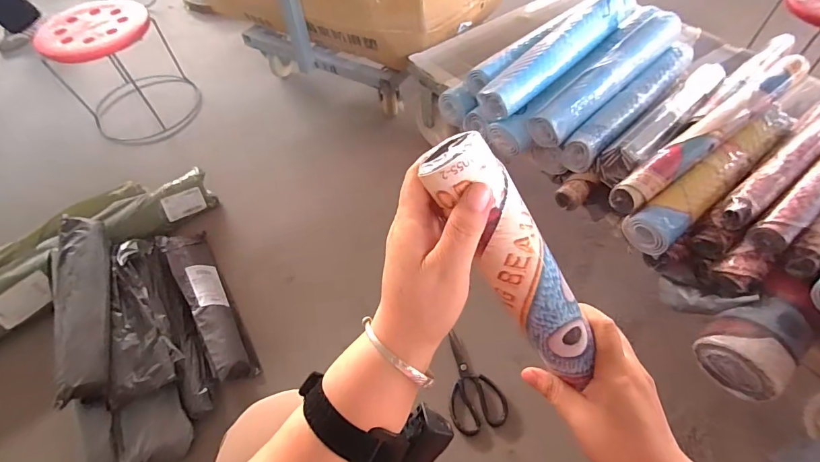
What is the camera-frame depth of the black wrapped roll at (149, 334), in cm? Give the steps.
Edge pixels: (146, 240), (141, 396)
Actual size parallel to the image plane ~ 34.5 cm
Size in the image = sqrt((146 - 141)**2 + (396 - 240)**2) = 156 px
Focal length ~ 390 px
Depth = focal length * actual size / size in the image = 390 * 34.5 / 156 = 86.2 cm
